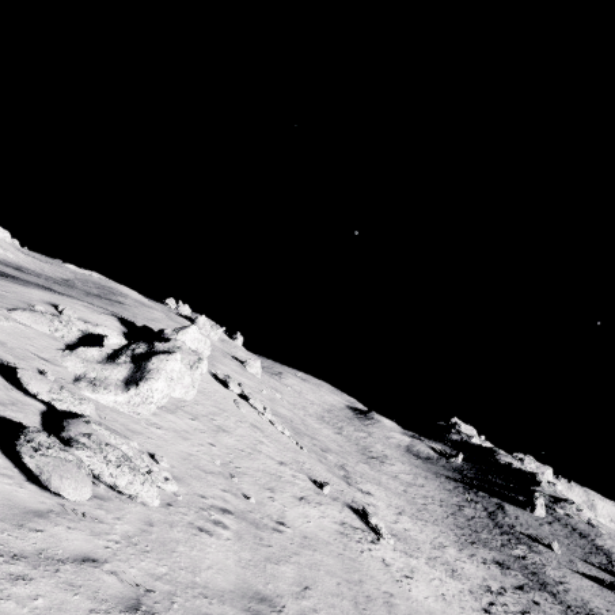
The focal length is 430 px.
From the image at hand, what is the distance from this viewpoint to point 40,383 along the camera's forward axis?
36.8 ft

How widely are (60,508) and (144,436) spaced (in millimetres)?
6400

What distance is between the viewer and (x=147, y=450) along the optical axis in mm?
13137

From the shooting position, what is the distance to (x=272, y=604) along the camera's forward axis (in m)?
9.16

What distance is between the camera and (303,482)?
20461mm

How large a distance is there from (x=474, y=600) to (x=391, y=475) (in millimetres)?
37459

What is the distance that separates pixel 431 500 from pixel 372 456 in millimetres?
12440

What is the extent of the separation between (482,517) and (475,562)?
27041mm

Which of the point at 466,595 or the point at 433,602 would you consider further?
the point at 466,595

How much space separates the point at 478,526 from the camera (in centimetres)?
4868

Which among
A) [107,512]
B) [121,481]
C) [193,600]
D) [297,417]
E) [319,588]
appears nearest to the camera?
[193,600]

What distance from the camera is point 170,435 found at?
15.7 meters

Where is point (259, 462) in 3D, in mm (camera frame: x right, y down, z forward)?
(-2089, 7142, 19332)

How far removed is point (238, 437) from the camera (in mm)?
20168

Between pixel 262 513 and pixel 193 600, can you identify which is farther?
pixel 262 513

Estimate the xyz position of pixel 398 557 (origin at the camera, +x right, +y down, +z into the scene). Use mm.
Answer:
(4340, 11945, 19286)

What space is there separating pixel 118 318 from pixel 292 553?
17.0 meters

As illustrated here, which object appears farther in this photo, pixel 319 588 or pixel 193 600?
pixel 319 588

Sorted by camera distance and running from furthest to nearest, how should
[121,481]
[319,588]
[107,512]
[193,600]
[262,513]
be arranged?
[262,513], [319,588], [121,481], [107,512], [193,600]

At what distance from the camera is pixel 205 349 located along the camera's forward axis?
76.1 feet

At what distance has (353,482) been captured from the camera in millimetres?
34094

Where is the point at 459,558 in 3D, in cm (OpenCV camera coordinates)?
(1070, 1777, 2819)

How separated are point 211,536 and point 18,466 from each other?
460 cm
